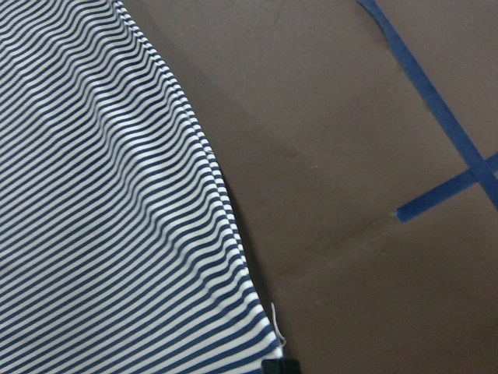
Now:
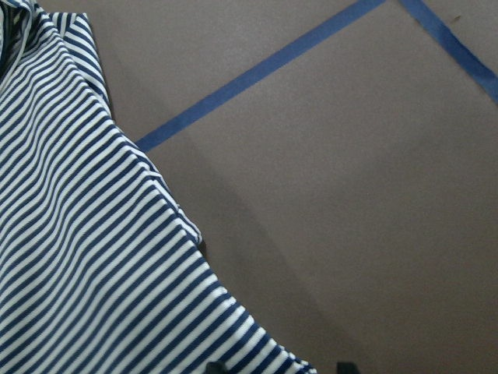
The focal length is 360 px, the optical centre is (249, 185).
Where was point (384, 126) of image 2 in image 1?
out of view
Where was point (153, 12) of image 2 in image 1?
out of view
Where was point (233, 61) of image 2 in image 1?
out of view
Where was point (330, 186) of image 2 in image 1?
out of view
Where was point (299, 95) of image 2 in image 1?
out of view
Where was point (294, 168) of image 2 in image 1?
out of view
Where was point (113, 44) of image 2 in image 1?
out of view
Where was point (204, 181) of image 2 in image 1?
out of view
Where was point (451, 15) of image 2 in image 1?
out of view
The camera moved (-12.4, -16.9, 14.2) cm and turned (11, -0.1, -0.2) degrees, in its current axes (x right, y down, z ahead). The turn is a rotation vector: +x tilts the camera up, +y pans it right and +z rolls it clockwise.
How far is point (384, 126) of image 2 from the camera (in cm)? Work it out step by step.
Same point in image 1: out of view, so can't triangulate
Depth ≈ 18.7 cm
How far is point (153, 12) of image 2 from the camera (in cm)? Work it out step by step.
Same point in image 1: out of view, so can't triangulate
Depth ≈ 23.7 cm
